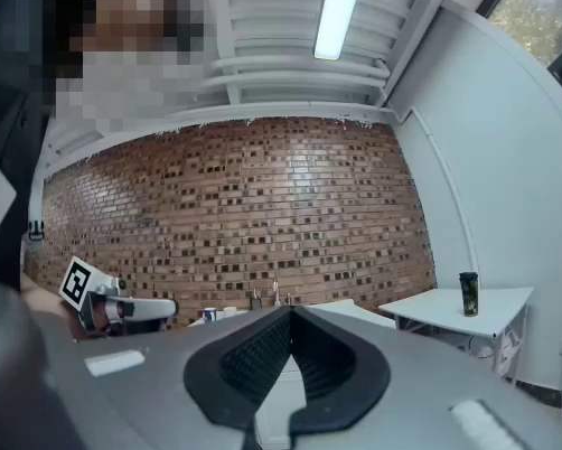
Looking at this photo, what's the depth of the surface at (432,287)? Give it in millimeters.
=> It's 1048 millimeters away.
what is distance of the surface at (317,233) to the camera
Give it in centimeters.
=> That's 117.3 centimeters.
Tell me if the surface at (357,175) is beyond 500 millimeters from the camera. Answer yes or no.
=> yes
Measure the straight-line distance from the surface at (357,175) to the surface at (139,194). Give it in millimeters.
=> 1900 millimeters
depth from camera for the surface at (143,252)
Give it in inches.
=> Depth: 45.1 inches.
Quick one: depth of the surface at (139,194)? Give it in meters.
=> Looks like 1.274 meters.
